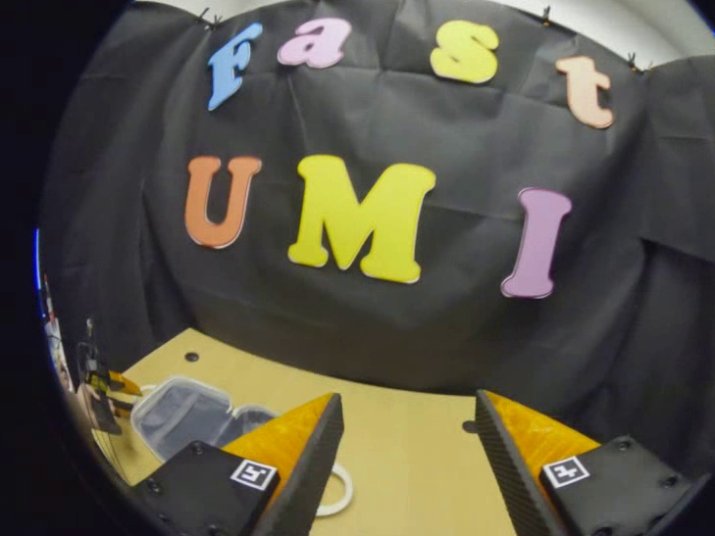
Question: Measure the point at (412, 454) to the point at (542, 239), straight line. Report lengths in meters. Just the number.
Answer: 0.652

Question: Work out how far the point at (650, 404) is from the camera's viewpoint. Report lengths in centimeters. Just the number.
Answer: 51.2

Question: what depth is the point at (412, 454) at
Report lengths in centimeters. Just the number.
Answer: 55.6

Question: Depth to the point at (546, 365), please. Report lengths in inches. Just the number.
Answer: 28.5

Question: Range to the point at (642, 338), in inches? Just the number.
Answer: 24.3

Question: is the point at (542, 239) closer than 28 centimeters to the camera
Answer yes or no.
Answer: No.

